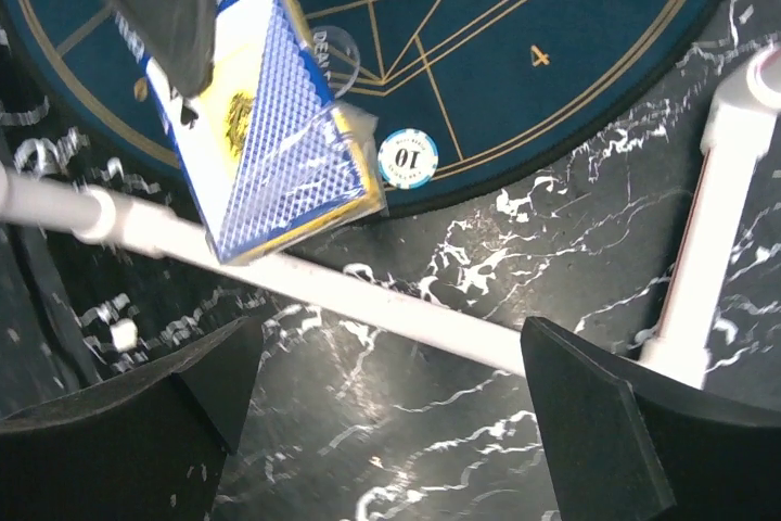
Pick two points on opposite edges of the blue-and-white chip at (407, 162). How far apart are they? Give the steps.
Real size: about 4.0 cm
Edges: (407, 129), (407, 189)
Size in the image = 189 - 129 = 60 px
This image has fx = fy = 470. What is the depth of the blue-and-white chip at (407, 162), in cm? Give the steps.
Distance from the camera = focal length * real size / size in the image = 470 * 4.0 / 60 = 31.3 cm
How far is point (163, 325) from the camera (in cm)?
33.6
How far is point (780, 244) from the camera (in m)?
0.285
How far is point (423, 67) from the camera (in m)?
0.317
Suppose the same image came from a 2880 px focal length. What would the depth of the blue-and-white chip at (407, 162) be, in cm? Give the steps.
Distance from the camera = focal length * real size / size in the image = 2880 * 4.0 / 60 = 192.0 cm
